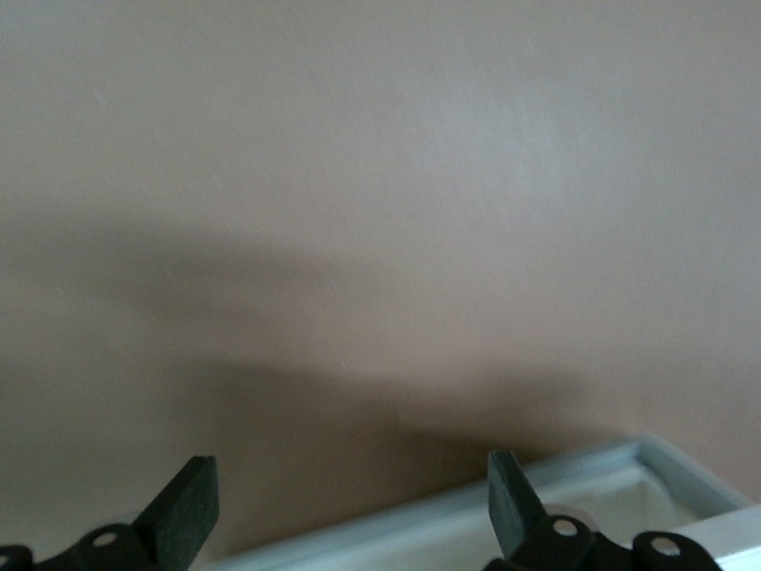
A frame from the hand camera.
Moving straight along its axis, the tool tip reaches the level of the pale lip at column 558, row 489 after 0.081 meters.
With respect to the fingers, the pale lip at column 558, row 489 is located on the right.
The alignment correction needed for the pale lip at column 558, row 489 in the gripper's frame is 0.105 meters right and 0.053 meters down.
